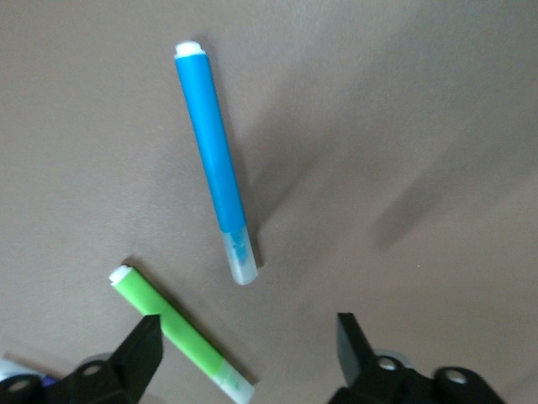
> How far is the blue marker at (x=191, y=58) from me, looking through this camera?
5.9 inches.
